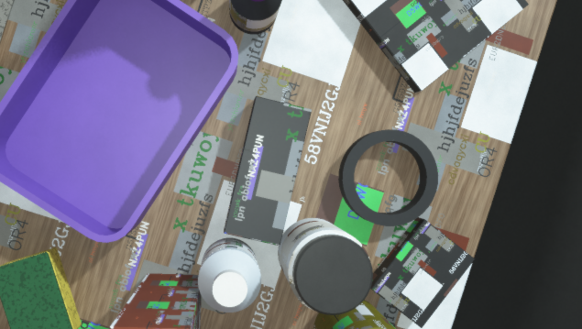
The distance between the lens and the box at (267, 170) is six hundred twenty-eight millimetres.
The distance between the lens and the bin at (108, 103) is six hundred forty-seven millimetres.
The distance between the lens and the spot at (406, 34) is six hundred fifty-nine millimetres.
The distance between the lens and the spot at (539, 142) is one thousand one hundred thirty-three millimetres.
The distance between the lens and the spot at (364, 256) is five hundred thirty-seven millimetres.
